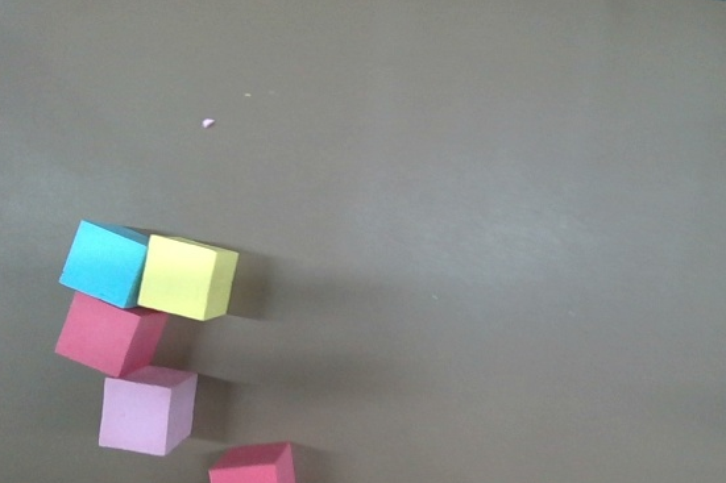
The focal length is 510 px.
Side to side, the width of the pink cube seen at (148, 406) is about 8cm.
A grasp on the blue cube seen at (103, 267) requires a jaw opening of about 6cm.
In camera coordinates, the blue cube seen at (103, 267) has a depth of 43cm.
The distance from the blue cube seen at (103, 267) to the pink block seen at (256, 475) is 22cm.
